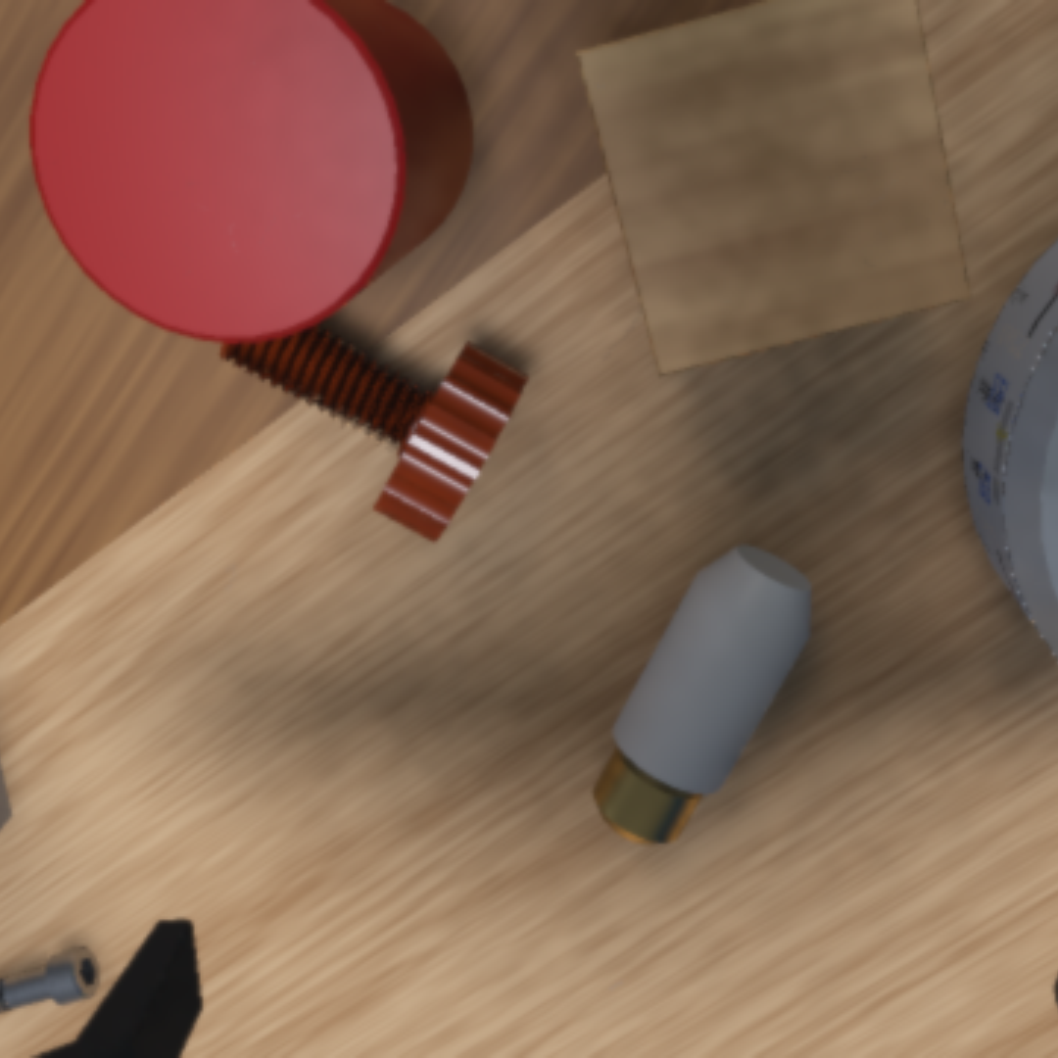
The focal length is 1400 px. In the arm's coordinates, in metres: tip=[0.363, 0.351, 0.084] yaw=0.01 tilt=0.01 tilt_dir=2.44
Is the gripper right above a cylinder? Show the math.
Cylinder: pixel (245, 154)
Where the gripper would land: (640, 721)
Offset right in the picture ≈ -0.042 m
Offset up in the picture ≈ 0.089 m
Picture right, in the arm's axes = (cos(yaw), sin(yaw)) = (cos(0.01), sin(0.01)) = (1.000, 0.010)
Picture up, in the arm's axes = (-sin(yaw), cos(yaw)) = (-0.010, 1.000)
Move = offset right * picture right + offset up * picture up = -0.042 * (1.000, 0.010) + 0.089 * (-0.010, 1.000) = (-0.043, 0.089) m
Target = tip + move = (0.363, 0.351) + (-0.043, 0.089) = (0.320, 0.440) m
Distance to move = sqrt((-0.043)^2 + 0.089^2) = 0.099 m
Lined up (within 0.02 m)? 0.099 >= 0.02, so no
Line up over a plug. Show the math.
Plug: pixel (703, 692)
Where the gripper would land: (640, 721)
Offset right in the picture ≈ 0.010 m
Offset up in the picture ≈ 0.007 m
Picture right, in the arm's axes = (cos(yaw), sin(yaw)) = (cos(0.01), sin(0.01)) = (1.000, 0.010)
Picture up, in the arm's axes = (-sin(yaw), cos(yaw)) = (-0.010, 1.000)
Move = offset right * picture right + offset up * picture up = 0.010 * (1.000, 0.010) + 0.007 * (-0.010, 1.000) = (0.010, 0.007) m
Target = tip + move = (0.363, 0.351) + (0.010, 0.007) = (0.373, 0.358) m
Distance to move = sqrt(0.010^2 + 0.007^2) = 0.012 m
Lined up already (within 0.02 m)? 0.012 < 0.02, so yes
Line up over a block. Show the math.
Block: pixel (777, 174)
Where the gripper would land: (640, 721)
Offset right in the picture ≈ 0.017 m
Offset up in the picture ≈ 0.086 m
Picture right, in the arm's axes = (cos(yaw), sin(yaw)) = (cos(0.01), sin(0.01)) = (1.000, 0.010)
Picture up, in the arm's axes = (-sin(yaw), cos(yaw)) = (-0.010, 1.000)
Move = offset right * picture right + offset up * picture up = 0.017 * (1.000, 0.010) + 0.086 * (-0.010, 1.000) = (0.016, 0.086) m
Target = tip + move = (0.363, 0.351) + (0.016, 0.086) = (0.379, 0.437) m
Distance to move = sqrt(0.016^2 + 0.086^2) = 0.087 m
Lined up already (within 0.02 m)? 0.087 >= 0.02, so no
